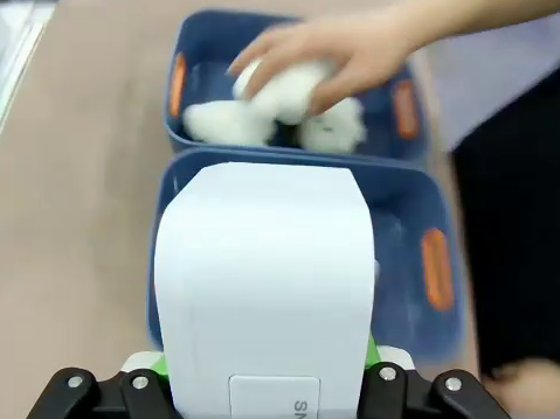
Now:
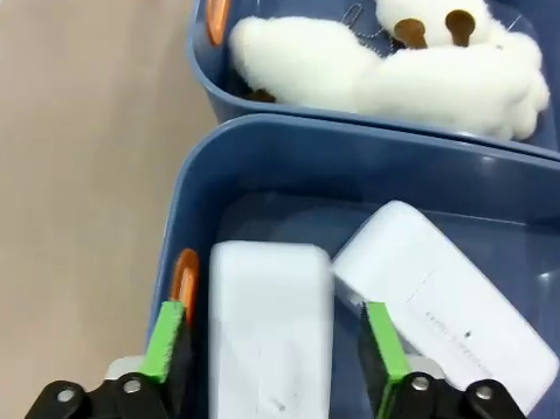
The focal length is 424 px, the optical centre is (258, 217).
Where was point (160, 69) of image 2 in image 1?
[138, 133]
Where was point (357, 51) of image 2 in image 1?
[252, 117]
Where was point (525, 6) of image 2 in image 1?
hidden
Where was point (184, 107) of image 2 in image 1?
[154, 155]
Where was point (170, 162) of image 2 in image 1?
[148, 186]
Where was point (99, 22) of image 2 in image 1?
[96, 103]
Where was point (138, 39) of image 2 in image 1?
[123, 114]
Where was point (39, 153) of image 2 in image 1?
[63, 183]
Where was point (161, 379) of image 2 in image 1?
on the gripper
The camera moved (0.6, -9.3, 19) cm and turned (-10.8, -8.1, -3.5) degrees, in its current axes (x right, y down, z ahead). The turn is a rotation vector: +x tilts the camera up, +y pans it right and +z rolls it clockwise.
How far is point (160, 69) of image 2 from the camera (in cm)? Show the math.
Same point in image 1: (138, 133)
Lens distortion: too large to triangulate
Depth: about 29.9 cm
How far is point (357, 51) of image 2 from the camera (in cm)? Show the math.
Same point in image 1: (252, 117)
Lens distortion: too large to triangulate
Depth: about 24.3 cm
